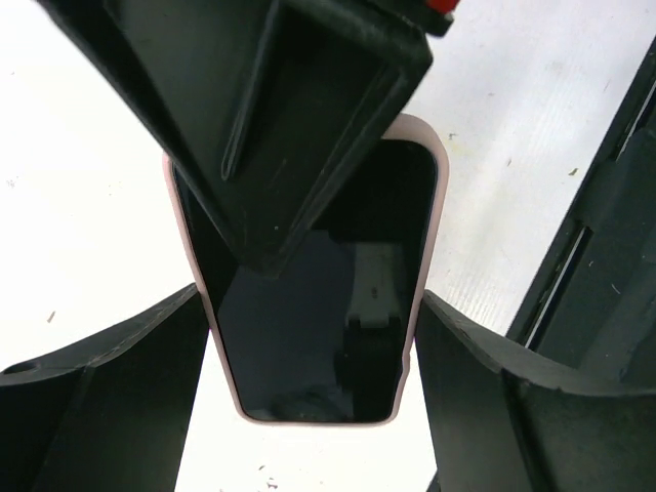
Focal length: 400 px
Q1. Need depth of the pink phone case at 425,235 from the camera.
(A) 264 millimeters
(B) 121 millimeters
(C) 55 millimeters
(D) 575 millimeters
A1. B

Q2. Need depth of the spot at 170,427 from the camera.
(A) 345 millimeters
(B) 110 millimeters
(C) 612 millimeters
(D) 195 millimeters
A2. B

Q3. Need depth of the spot at 174,448 from the camera.
(A) 217 millimeters
(B) 114 millimeters
(C) 60 millimeters
(D) 413 millimeters
A3. B

Q4. Need depth of the spot at 38,209 from the camera.
(A) 505 millimeters
(B) 358 millimeters
A4. B

Q5. Need depth of the spot at 221,195 from the camera.
(A) 103 millimeters
(B) 205 millimeters
(C) 52 millimeters
(D) 26 millimeters
A5. A

Q6. Need depth of the spot at 328,272 from the camera.
(A) 263 millimeters
(B) 129 millimeters
A6. B

